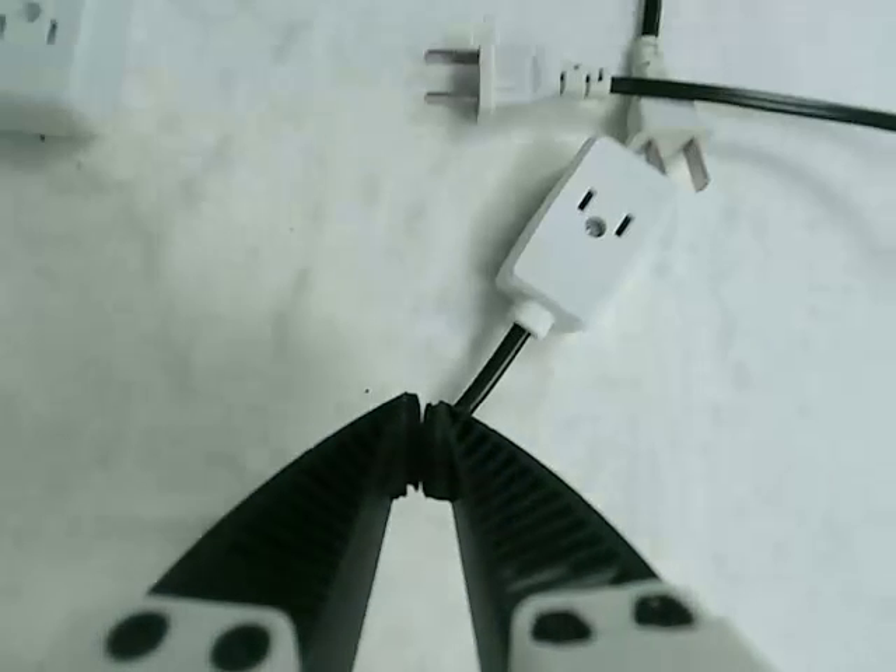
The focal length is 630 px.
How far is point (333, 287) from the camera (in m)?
0.187
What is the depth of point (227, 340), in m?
0.185
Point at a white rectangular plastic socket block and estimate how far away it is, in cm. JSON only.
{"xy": [60, 45], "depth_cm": 16.1}
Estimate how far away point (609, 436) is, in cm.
18.1
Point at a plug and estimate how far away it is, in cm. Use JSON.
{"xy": [598, 220], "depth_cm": 17.5}
